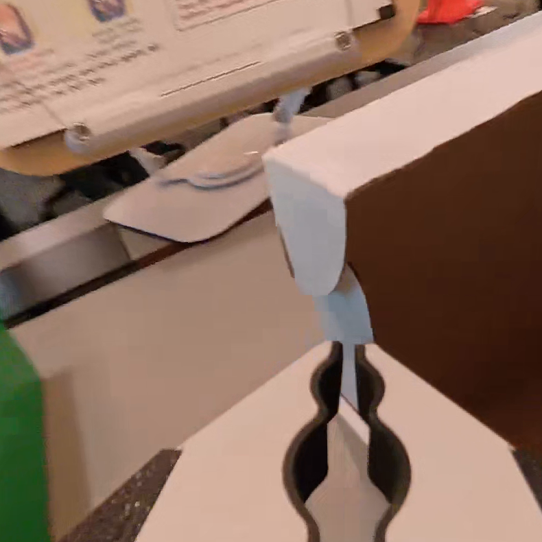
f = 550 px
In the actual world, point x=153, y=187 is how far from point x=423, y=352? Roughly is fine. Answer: approx. 45 centimetres
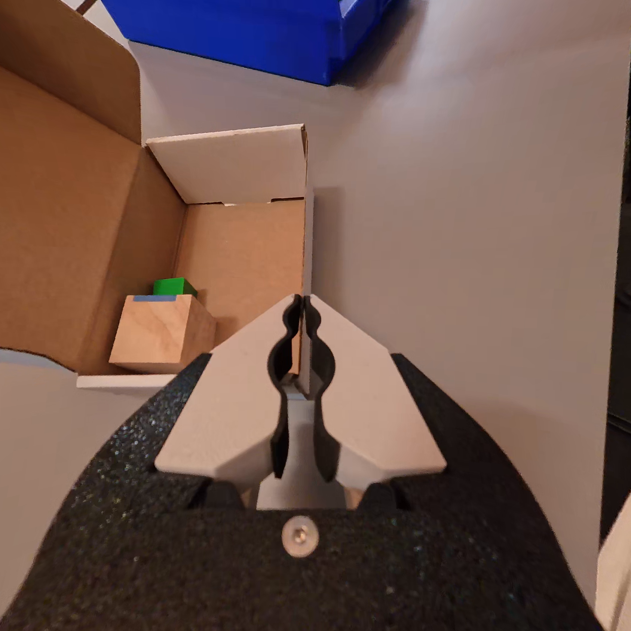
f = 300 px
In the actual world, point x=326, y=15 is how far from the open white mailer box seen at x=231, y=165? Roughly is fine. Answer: approx. 14 centimetres
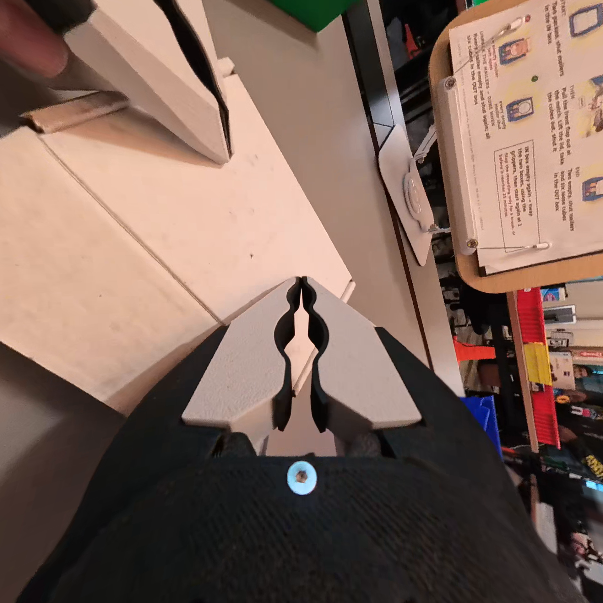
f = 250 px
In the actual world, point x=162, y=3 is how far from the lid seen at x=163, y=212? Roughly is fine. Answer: approx. 6 centimetres
